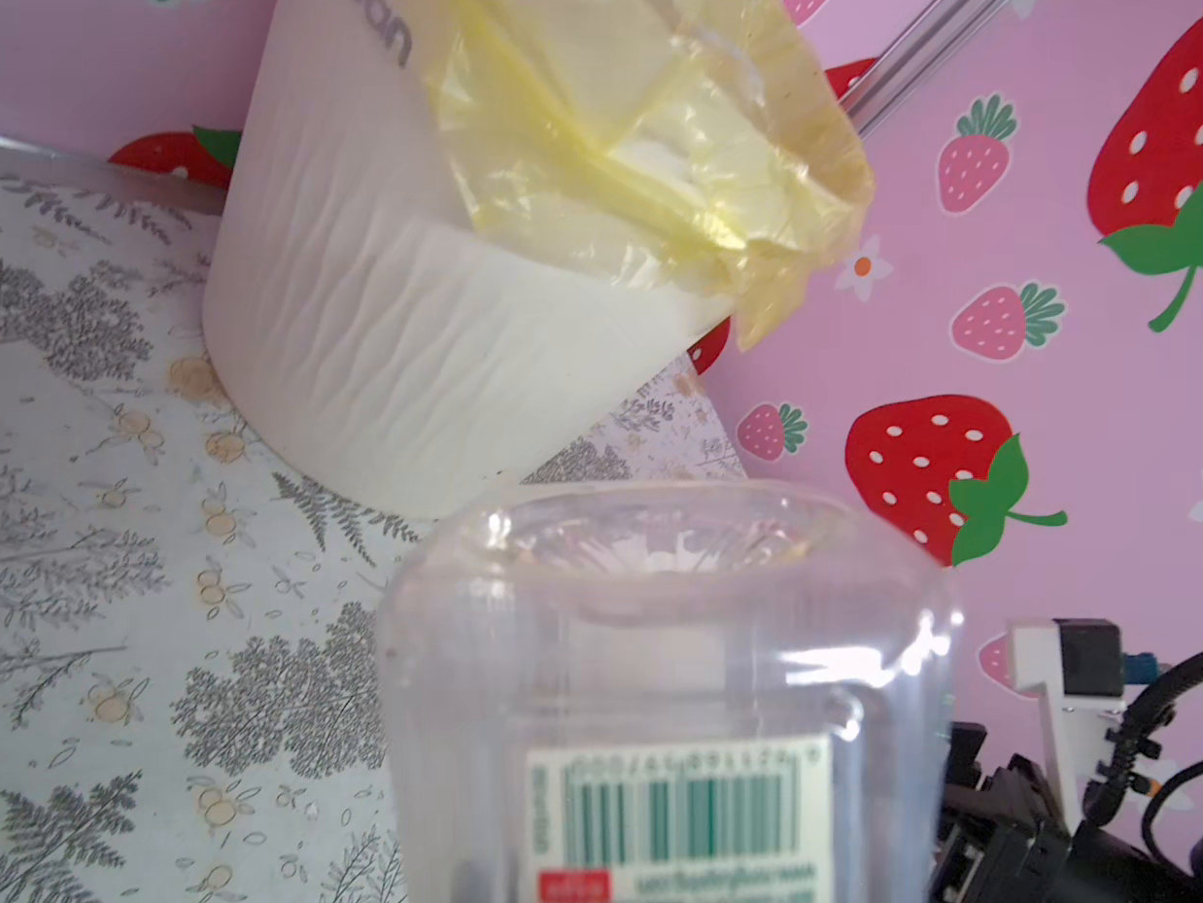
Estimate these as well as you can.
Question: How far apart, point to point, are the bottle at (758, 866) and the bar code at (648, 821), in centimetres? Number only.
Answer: 1.1

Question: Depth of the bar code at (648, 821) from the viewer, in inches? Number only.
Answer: 2.2

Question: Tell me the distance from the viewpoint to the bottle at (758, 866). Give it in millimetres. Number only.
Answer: 59

